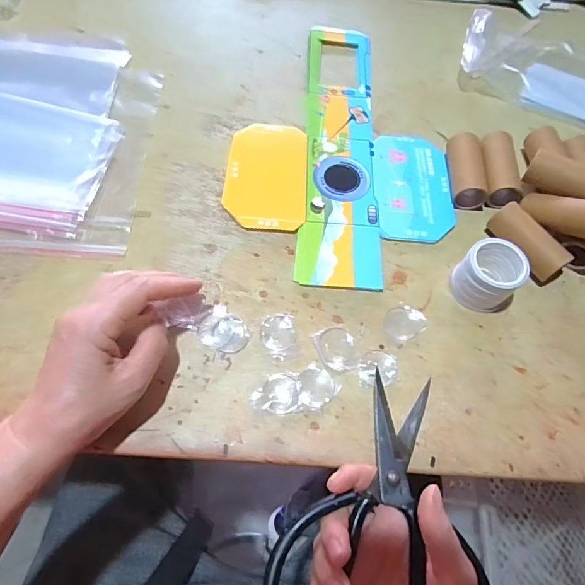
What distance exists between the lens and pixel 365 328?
36.0 centimetres

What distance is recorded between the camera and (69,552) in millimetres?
444

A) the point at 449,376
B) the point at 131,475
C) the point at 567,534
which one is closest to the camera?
the point at 449,376

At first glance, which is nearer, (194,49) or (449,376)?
(449,376)

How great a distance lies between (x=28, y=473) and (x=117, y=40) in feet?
1.579

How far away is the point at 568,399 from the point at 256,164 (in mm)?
344

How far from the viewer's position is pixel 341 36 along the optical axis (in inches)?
20.80

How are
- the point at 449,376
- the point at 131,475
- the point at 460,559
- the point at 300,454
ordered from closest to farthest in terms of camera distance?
the point at 460,559, the point at 300,454, the point at 449,376, the point at 131,475

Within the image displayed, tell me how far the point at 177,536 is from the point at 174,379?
256 millimetres

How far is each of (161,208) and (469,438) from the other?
0.331m

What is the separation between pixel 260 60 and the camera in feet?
1.651

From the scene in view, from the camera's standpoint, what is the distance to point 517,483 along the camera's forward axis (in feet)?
2.390

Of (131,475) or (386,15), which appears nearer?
(131,475)

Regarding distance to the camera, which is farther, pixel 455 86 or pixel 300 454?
pixel 455 86

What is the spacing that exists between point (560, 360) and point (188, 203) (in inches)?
14.02

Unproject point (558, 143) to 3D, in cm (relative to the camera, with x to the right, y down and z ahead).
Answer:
(26.8, -15.0, 42.9)

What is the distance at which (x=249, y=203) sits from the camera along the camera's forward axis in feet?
1.321

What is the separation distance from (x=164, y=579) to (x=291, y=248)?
1.108 feet

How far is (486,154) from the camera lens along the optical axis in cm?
42.2

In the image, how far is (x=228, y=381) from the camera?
332 millimetres

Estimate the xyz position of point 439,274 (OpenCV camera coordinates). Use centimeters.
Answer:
(13.4, -1.6, 38.8)

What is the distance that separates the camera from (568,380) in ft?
1.141

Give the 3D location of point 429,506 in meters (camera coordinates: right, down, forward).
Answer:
(0.080, 0.125, 0.249)
